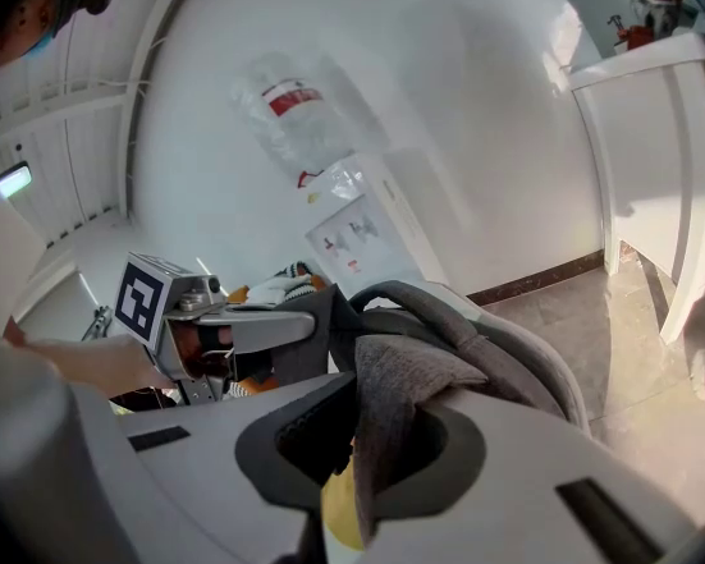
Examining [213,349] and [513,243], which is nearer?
[213,349]

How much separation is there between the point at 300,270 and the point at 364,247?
624mm

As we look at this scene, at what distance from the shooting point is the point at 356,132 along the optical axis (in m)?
0.598

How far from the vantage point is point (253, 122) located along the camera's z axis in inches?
18.02

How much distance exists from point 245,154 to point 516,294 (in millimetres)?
1504

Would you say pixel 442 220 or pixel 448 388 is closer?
pixel 448 388

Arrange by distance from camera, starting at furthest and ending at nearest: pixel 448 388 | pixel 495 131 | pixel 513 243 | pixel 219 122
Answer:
pixel 219 122 → pixel 513 243 → pixel 495 131 → pixel 448 388

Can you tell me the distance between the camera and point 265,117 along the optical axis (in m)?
0.430

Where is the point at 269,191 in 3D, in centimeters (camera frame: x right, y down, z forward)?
(-43.0, -45.9, 89.0)

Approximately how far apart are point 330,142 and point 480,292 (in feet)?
2.846

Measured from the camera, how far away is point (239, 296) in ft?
4.417

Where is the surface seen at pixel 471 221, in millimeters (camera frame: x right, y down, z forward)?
(455, -230, 641)

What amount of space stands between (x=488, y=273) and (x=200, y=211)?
6.055ft

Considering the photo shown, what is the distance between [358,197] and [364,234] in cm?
10.4

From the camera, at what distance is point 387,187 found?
1.718ft

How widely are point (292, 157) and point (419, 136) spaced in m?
0.432

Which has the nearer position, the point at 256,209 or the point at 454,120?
the point at 454,120

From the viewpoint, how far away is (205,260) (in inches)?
60.39

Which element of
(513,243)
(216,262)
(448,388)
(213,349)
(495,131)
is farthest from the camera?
(216,262)

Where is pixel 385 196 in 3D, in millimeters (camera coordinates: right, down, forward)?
(88, -232, 486)

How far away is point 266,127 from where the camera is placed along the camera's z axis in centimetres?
45.4

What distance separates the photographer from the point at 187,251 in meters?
1.584

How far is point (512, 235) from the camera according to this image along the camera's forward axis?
23.62 inches
